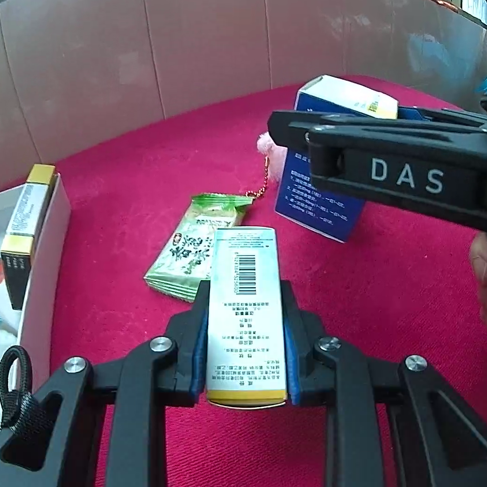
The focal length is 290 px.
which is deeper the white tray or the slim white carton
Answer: The white tray.
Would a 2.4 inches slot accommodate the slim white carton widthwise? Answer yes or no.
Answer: Yes.
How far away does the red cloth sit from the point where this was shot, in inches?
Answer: 5.6 inches.
